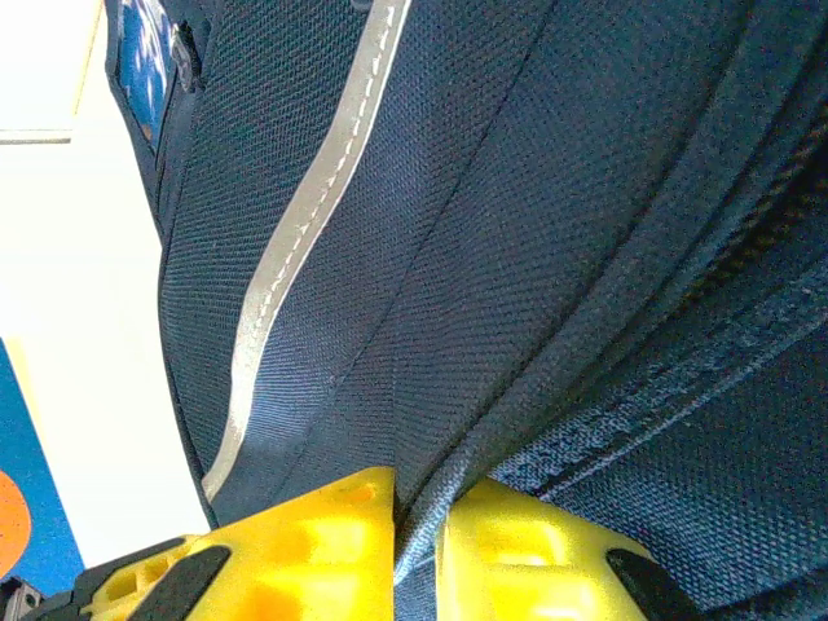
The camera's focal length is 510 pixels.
Operator: Is the arm lined up on the bag at (507, 239), give or take 20 millimeters?
Robot: No
